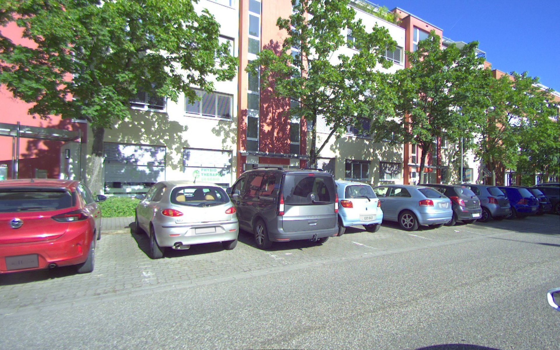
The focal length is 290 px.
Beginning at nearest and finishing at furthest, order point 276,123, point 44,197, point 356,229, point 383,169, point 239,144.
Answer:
point 44,197 → point 356,229 → point 239,144 → point 276,123 → point 383,169

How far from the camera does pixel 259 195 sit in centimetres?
652

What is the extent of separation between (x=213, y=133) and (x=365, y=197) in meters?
11.5

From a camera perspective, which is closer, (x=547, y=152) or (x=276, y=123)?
(x=276, y=123)

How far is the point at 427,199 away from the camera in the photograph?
9.00m

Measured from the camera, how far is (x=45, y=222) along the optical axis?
157 inches

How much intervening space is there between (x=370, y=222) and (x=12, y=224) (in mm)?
8064

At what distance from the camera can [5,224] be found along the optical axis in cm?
378

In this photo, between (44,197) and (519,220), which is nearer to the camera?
(44,197)

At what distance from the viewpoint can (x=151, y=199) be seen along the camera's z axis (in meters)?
5.77

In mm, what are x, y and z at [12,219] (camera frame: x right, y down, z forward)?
(-3543, 531, 3778)

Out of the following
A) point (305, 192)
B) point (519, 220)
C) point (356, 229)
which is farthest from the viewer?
point (519, 220)

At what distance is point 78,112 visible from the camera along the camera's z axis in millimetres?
10606

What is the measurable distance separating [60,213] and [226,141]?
45.2ft

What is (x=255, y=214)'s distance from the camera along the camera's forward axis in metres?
6.77

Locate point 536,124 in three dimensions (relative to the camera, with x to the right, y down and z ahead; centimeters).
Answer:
(1994, -399, 2248)

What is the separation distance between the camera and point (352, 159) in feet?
76.2

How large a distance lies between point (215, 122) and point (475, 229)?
13796 millimetres

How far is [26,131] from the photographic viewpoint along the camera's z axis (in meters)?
15.9

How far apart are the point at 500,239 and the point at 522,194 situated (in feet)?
22.1

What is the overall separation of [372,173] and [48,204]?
2297 cm

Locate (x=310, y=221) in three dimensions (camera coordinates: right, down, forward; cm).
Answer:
(63, 93, 628)
